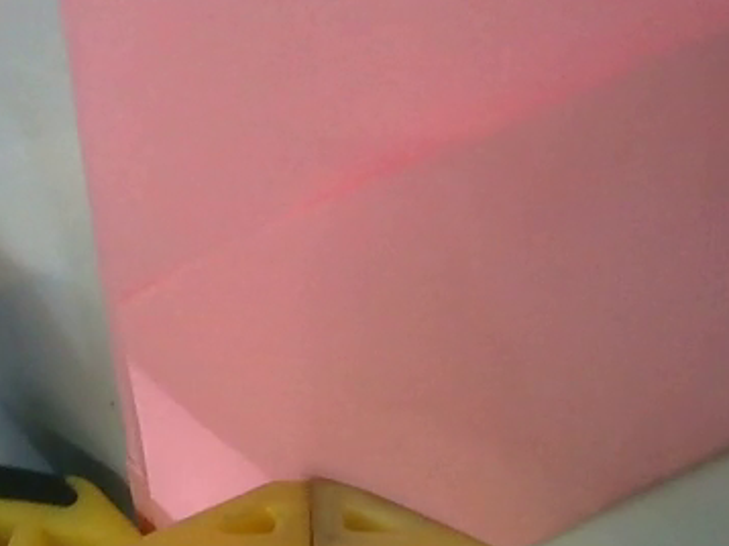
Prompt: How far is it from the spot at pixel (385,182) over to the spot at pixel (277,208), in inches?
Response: Approx. 0.6 inches

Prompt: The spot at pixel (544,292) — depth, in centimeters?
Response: Approx. 6.2 centimeters

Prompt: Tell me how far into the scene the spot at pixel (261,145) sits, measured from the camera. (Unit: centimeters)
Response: Approx. 7.7 centimeters

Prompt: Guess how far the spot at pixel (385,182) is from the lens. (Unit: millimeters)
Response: Approx. 68 millimeters

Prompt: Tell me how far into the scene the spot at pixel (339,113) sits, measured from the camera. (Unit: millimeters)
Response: Approx. 68 millimeters

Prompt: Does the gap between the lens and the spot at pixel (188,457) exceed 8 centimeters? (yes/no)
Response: Yes

